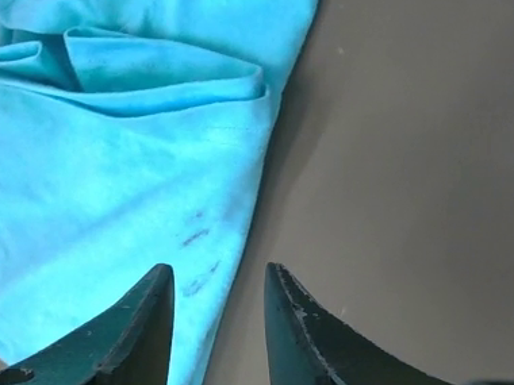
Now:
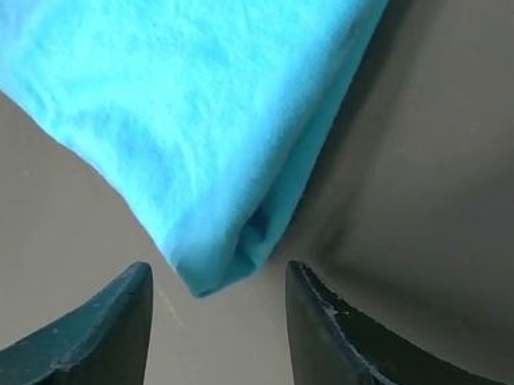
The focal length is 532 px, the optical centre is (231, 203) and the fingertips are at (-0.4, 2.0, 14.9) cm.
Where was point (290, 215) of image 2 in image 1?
out of view
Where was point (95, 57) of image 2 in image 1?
[46, 325]
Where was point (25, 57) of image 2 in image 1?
out of view
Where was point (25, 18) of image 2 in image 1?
out of view
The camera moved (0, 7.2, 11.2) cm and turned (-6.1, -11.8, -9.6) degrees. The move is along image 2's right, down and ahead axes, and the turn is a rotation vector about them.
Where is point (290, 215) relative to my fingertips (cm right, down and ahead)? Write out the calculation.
In image 1: out of view, so can't triangulate
Estimated depth ≈ 14.8 cm
Right of the camera = (x - centre x) * depth / focal length = (290 - 231) * 14.8 / 532 = 1.6 cm
Down from the camera = (y - centre y) * depth / focal length = (215 - 203) * 14.8 / 532 = 0.3 cm
Offset = (right, down, depth) - fingertips = (1.6, 0.3, 14.8) - (-0.4, 2.0, 14.9) = (2.0, -1.7, -0.1) cm
Between the fingers? maybe
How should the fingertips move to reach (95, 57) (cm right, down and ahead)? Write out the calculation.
In image 1: (46, 325)
Lens distortion: small
Without the rotation = (46, 325) rotated by (6.1, 11.8, 9.6) degrees = (152, 241)
Shift in y = 241 - 57 = 184 px
Pixels from centre = 241 - 203 = 38 px
Depth = (focal length * move down - pixels from centre * move ahead) / shift = (532 * 7.2 - 38 * 11.2) / 184 = (3830.4 - 425.6) / 184 = 3404.8 / 184 = 18.5 cm
Right of the camera = (x - centre x) * depth / focal length = (95 - 231) * 18.5 / 532 = -4.7 cm
Down from the camera = (y - centre y) * depth / focal length = (57 - 203) * 18.5 / 532 = -5.1 cm
Offset = (right, down, depth) - fingertips = (-4.7, -5.1, 18.5) - (-0.4, 2.0, 14.9) = (-4.3, -7.1, 3.6) cm
Between the fingers? no
